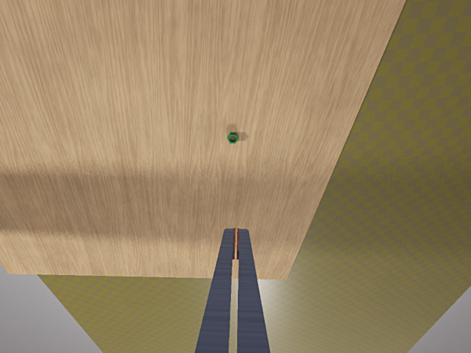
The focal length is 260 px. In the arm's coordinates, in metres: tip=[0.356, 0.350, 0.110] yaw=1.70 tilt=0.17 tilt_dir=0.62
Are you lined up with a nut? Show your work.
Nut: pixel (232, 140)
Where the gripper would land: (227, 113)
Error right in the image ≈ 0.005 m
Error up in the image ≈ -0.027 m
Image right, in the arm's axes = (cos(yaw), sin(yaw)) = (cos(1.70), sin(1.70)) = (-0.129, 0.992)
Image up, in the arm's axes = (-sin(yaw), cos(yaw)) = (-0.992, -0.129)
Move = error right × image right + error up × image up = 0.005 × (-0.129, 0.992) + (-0.027) × (-0.992, -0.129) = (0.026, 0.008) m
Goal = tip + move = (0.356, 0.350) + (0.026, 0.008) = (0.382, 0.358) m
Distance to move = √(0.026² + 0.008²) = 0.027 m
Lined up (within 0.02 m)? 0.027 ≥ 0.02, so no
